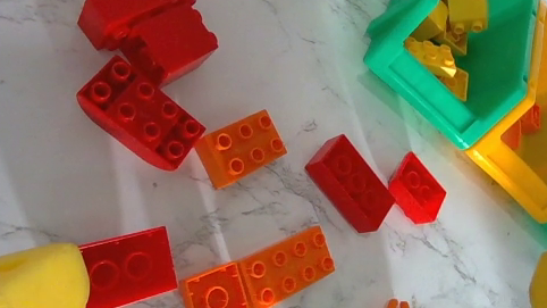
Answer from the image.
Guess how far the red flat plate is from the lens.
(a) 13 in (b) 8 in
=> (b)
Does the orange brick stretch wider than 2 in?
(a) Yes (b) No
=> (b)
What is the Euclidean distance between the orange brick near (241, 147) and the red flat plate near (127, 268)?
(a) 4 in (b) 2 in
=> (a)
Does a 1.9 in opening suffice to grasp the red studded block across its width?
(a) Yes (b) No
=> (a)
how long the orange brick in real life
(a) 2 in (b) 1 in
=> (a)
